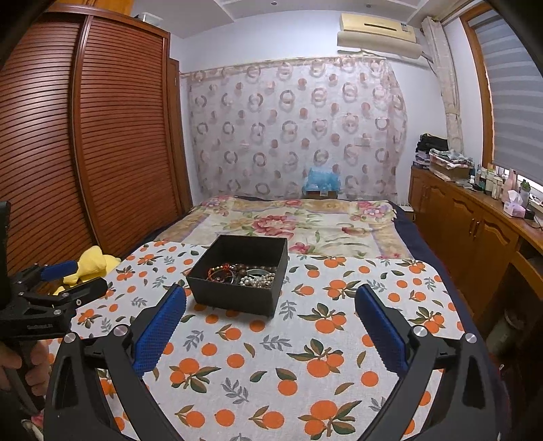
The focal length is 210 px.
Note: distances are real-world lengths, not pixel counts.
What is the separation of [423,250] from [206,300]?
101.0 centimetres

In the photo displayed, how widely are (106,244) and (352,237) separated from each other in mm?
1233

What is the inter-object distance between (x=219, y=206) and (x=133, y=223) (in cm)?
63.2

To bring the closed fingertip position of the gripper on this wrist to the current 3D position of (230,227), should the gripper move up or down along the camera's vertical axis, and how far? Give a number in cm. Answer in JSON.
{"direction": "up", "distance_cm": 4.7}

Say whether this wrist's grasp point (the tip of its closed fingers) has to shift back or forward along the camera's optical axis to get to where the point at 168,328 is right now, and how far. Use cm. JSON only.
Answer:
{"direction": "back", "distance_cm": 4.5}

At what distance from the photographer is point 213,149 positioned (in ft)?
7.063

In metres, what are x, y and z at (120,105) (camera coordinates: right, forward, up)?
(-0.787, 0.736, 0.648)

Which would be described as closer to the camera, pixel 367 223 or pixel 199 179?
pixel 367 223

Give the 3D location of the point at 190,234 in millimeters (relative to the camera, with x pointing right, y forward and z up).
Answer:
(-429, 1072, -29)

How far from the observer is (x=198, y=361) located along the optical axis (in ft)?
0.692

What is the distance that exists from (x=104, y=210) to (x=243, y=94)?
1.764 meters

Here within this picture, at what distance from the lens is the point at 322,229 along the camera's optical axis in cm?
112.1

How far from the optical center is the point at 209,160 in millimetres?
2216

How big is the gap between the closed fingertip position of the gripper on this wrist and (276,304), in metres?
0.174

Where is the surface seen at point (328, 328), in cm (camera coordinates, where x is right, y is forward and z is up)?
(7.7, 24.9, -13.2)

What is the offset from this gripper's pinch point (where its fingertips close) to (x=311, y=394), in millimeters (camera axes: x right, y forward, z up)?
(42, 39, -140)

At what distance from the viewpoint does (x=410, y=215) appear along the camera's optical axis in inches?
71.20

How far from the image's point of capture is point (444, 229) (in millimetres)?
1202

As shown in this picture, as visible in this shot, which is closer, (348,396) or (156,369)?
(348,396)

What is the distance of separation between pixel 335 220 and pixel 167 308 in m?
1.208

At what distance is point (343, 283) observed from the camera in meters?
0.324

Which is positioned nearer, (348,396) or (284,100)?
(348,396)

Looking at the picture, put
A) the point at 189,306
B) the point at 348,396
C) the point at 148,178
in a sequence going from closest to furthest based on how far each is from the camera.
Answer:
the point at 348,396 → the point at 189,306 → the point at 148,178

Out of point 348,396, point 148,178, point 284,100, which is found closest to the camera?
point 348,396

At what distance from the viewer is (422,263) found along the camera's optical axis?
0.333 meters

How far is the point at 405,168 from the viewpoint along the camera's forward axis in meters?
1.804

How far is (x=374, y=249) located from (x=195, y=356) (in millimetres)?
891
